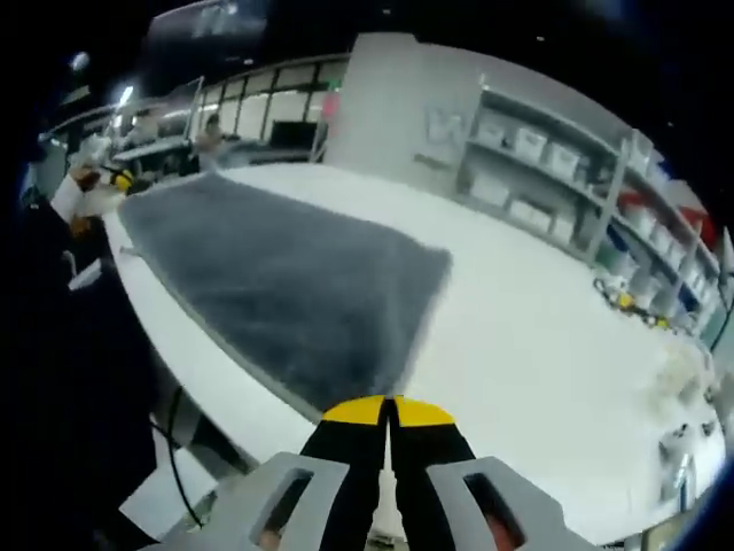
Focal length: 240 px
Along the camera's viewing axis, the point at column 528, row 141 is 60.0 inches out.
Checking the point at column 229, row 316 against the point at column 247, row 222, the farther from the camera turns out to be the point at column 247, row 222.
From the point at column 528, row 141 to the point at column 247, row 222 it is 86.0 inches.
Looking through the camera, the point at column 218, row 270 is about 8.2 inches away.
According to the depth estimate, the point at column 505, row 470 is 2.1 inches from the camera.
